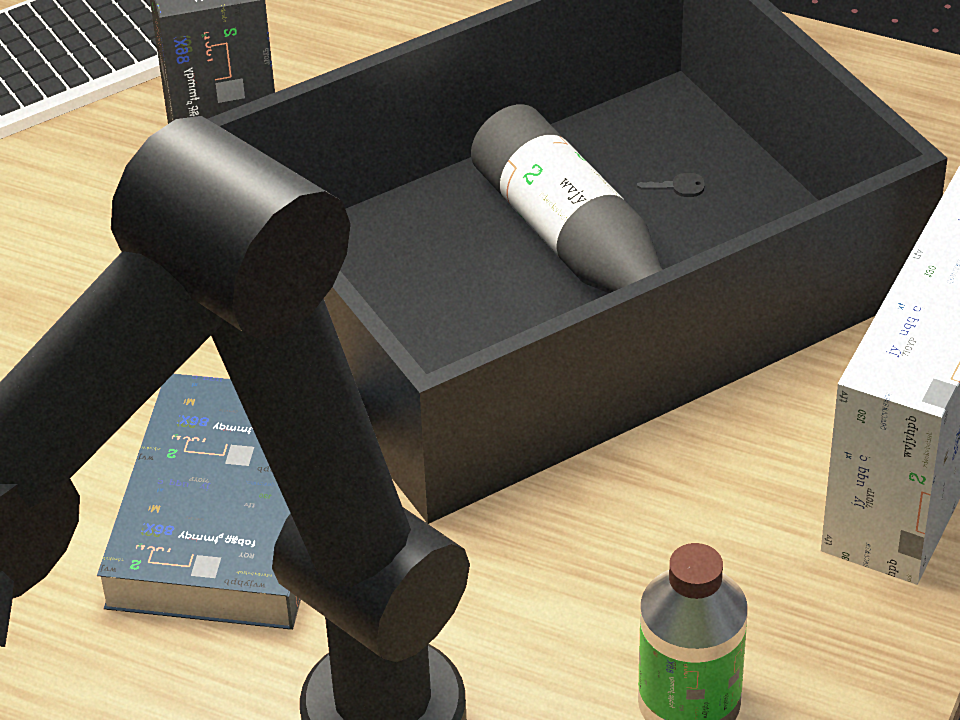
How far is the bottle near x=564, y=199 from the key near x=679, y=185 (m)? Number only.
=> 0.12
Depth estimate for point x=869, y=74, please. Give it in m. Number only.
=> 1.94
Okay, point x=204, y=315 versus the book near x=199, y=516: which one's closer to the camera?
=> point x=204, y=315
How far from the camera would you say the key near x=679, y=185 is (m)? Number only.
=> 1.84
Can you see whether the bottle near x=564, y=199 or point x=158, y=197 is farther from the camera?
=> bottle near x=564, y=199
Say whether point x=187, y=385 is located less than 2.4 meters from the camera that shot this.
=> yes
